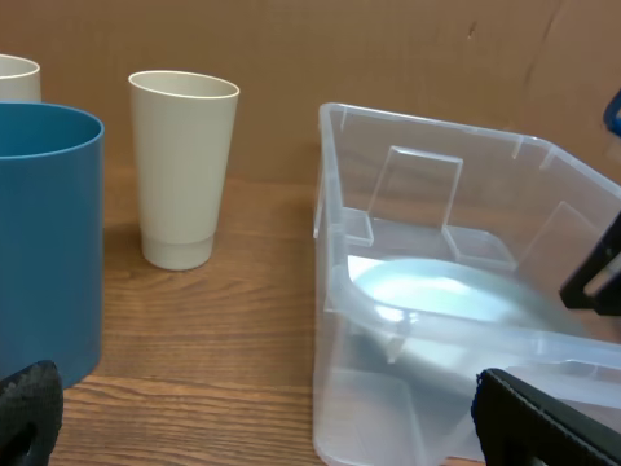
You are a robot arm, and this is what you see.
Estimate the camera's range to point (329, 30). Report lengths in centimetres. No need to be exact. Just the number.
52
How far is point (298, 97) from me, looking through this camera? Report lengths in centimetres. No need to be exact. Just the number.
56
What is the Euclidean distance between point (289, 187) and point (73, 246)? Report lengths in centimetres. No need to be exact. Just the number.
41
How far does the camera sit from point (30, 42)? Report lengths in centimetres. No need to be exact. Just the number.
48
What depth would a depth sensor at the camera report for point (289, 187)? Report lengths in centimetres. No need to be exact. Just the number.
61
